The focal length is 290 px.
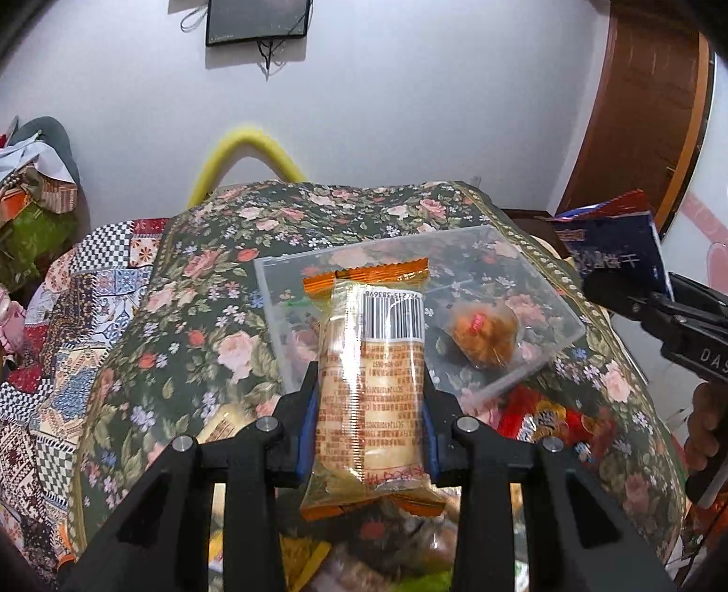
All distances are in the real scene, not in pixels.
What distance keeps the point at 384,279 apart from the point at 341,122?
4.173 ft

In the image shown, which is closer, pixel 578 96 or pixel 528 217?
pixel 578 96

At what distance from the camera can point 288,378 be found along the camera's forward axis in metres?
0.156

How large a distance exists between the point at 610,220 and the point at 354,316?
0.141m

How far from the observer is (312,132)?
111.9cm

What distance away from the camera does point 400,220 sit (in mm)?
479

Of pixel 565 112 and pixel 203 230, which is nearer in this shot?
pixel 203 230

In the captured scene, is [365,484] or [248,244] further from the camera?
[248,244]

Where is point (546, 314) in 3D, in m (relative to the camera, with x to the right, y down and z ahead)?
(0.180, 0.018, 0.245)

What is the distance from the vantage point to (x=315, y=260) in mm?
231

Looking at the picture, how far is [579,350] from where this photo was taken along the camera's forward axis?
267 mm

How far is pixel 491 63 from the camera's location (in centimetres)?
101.3

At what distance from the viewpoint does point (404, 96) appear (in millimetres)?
1098

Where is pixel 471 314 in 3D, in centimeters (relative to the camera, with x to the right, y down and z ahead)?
(9.5, 1.6, 24.1)

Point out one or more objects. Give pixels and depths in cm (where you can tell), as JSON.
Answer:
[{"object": "dark screen", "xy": [256, 15]}, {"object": "upright orange-trimmed cracker pack", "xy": [373, 392], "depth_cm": 8.9}, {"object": "wooden door", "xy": [651, 100]}, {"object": "round orange wrapped snack", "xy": [484, 332], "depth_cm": 23.6}, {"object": "yellow arch", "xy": [246, 148], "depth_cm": 105.7}, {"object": "clear plastic bin", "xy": [547, 293]}]

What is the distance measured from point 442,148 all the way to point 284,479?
5.235ft

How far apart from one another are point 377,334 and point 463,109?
1.560 meters

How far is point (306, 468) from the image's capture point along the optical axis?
66mm
